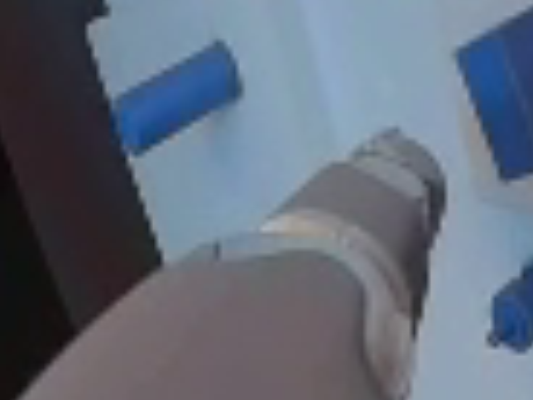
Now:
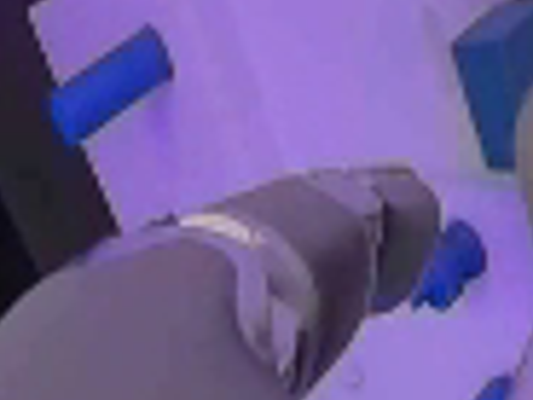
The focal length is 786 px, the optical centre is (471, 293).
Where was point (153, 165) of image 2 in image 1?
[210, 186]
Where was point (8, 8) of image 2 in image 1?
[64, 25]
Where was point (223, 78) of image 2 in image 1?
[293, 98]
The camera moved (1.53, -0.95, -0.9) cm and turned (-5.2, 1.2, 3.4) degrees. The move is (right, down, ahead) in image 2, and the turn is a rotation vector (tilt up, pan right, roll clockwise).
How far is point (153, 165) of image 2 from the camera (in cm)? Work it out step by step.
In image 1: (210, 186)
Lens distortion: too large to triangulate
Depth by eye ≈ 27.4 cm
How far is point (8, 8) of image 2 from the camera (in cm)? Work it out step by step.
In image 1: (64, 25)
Lens distortion: too large to triangulate
Depth by eye ≈ 34.7 cm
